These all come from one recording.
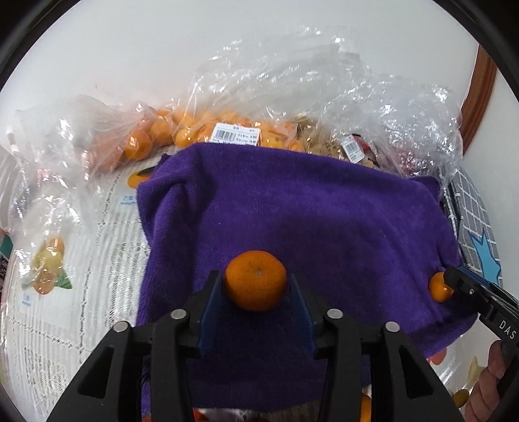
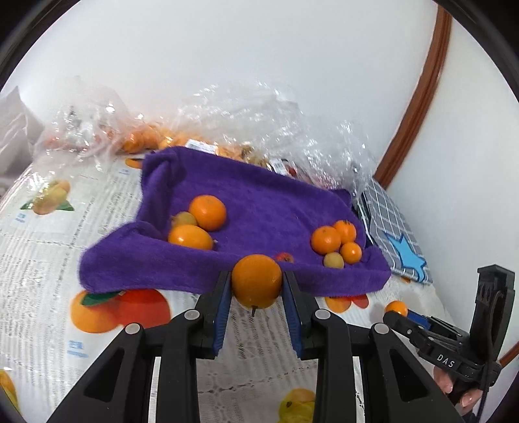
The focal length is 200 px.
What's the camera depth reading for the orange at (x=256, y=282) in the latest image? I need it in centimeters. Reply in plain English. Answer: The depth is 10.7 centimetres.
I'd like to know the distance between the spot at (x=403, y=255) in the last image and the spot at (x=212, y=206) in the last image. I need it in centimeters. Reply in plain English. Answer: Estimated: 40.6 centimetres.
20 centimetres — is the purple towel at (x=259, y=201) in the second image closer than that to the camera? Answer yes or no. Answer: no
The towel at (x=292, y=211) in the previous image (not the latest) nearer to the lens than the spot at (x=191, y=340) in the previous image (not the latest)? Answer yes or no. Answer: no
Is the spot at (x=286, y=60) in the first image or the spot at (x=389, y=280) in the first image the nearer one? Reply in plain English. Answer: It looks like the spot at (x=389, y=280) in the first image is nearer.
